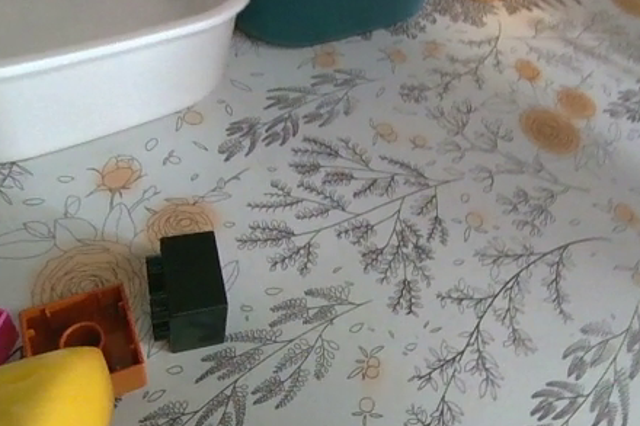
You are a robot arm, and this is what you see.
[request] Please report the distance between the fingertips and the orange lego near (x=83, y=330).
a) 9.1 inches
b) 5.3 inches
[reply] b
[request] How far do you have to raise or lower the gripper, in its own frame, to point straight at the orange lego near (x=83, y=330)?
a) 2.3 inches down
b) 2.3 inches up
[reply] a
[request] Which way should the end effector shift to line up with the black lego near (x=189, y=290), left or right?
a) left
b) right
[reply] a
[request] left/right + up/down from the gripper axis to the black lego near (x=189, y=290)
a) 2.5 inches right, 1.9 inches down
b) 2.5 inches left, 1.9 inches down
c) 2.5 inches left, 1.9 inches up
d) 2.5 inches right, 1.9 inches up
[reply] b
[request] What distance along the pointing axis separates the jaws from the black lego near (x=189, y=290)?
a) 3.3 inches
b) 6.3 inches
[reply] a
